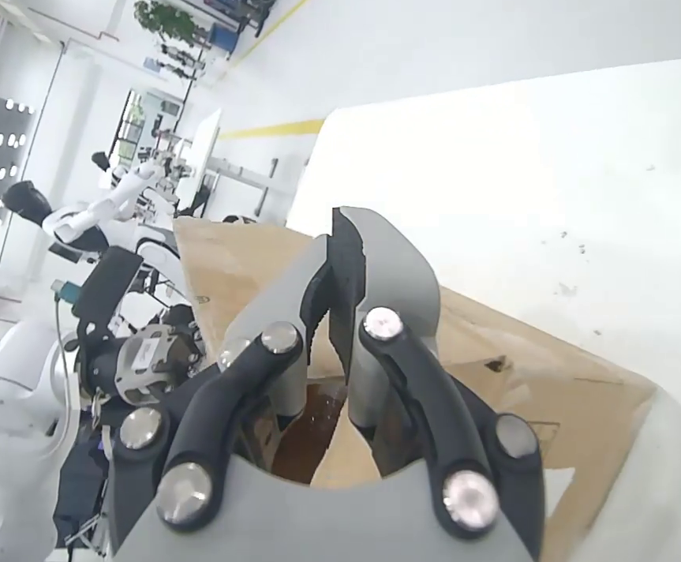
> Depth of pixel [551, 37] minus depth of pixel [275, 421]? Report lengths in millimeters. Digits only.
951
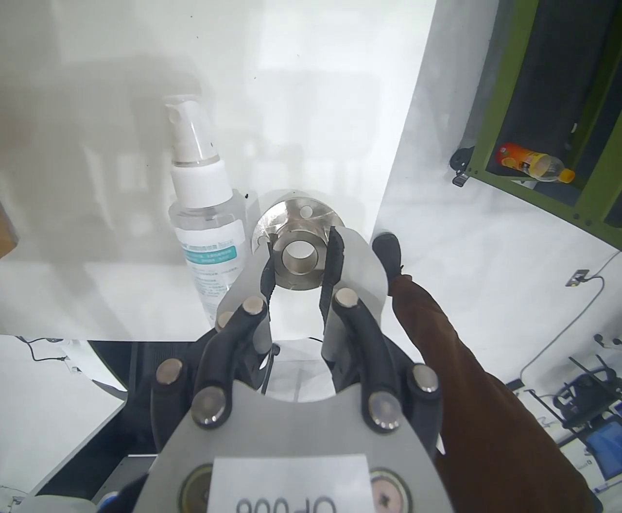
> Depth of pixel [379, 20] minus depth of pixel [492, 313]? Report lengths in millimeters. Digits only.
-1124
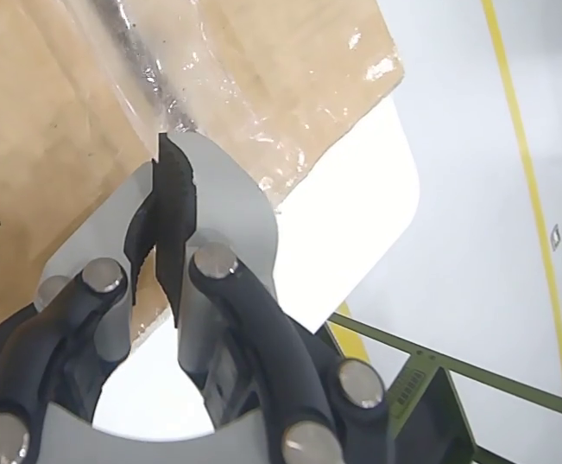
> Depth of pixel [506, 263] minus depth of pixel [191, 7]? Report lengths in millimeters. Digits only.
2201
